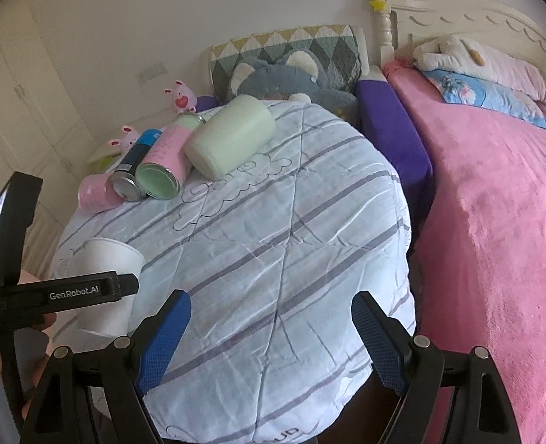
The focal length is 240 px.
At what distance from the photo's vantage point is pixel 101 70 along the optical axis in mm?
1083

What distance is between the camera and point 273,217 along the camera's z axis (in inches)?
9.12

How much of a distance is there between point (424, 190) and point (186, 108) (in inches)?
35.30

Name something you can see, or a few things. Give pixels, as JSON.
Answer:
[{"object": "pink bed", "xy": [506, 237]}]

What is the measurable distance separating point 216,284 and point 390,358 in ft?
0.522

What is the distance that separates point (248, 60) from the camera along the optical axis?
0.816m

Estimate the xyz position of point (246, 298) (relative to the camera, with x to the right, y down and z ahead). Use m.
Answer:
(-0.021, 0.061, 0.183)

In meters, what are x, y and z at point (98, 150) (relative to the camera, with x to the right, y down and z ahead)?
(-1.284, -0.546, 1.368)

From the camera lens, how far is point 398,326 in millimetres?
77

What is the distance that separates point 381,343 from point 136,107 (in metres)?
1.836

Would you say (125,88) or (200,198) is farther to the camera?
(125,88)

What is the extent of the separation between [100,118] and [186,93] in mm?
1232

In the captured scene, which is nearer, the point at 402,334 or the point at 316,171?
the point at 402,334

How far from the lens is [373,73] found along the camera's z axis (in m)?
0.795

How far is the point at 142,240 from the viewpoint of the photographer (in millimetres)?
260

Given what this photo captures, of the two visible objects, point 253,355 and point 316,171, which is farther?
point 316,171

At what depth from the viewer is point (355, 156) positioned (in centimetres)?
26.6

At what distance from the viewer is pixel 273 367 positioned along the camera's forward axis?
5.72 inches
